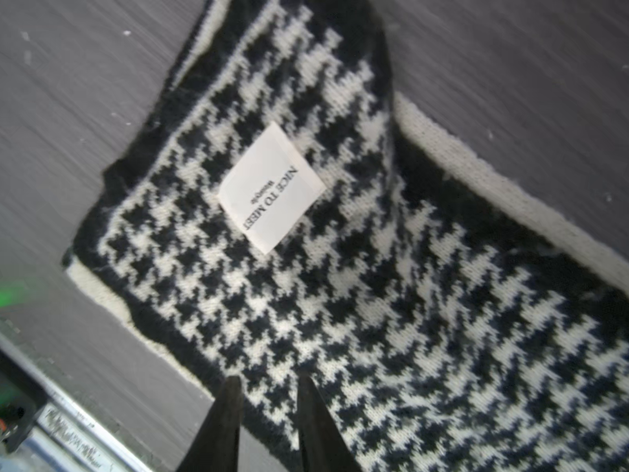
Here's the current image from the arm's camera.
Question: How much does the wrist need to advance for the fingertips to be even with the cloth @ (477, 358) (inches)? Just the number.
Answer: 1.4

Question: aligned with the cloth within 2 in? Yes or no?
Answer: no

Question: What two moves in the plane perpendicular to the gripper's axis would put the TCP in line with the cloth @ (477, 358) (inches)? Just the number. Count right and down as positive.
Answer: [4.1, 1.1]

